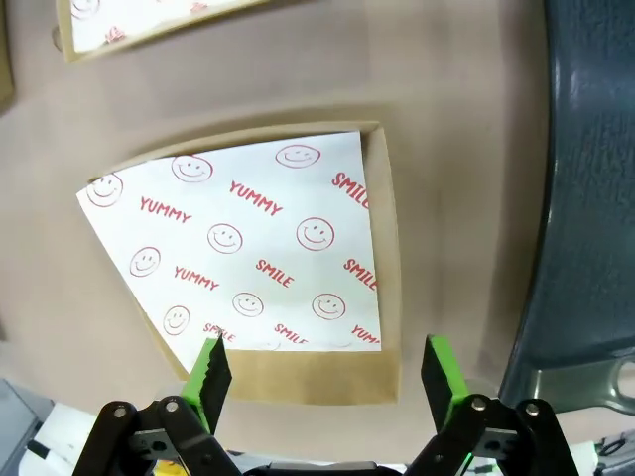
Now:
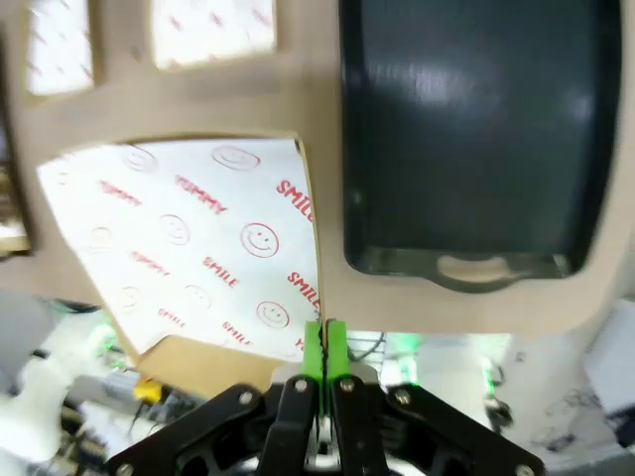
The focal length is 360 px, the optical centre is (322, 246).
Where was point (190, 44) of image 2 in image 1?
out of view
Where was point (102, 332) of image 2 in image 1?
hidden
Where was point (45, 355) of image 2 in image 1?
[44, 452]
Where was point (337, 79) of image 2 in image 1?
[507, 49]
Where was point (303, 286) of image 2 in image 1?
moved
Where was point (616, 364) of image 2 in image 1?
out of view
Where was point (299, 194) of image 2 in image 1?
moved
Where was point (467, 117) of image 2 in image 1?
out of view
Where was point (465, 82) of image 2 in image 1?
out of view
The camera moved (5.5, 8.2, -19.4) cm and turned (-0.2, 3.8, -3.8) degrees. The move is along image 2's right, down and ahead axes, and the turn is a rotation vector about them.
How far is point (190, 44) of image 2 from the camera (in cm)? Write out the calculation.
In image 1: out of view, so can't triangulate
Depth ≈ 30.0 cm
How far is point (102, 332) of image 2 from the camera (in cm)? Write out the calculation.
In image 1: hidden, so can't triangulate
Depth ≈ 69.8 cm
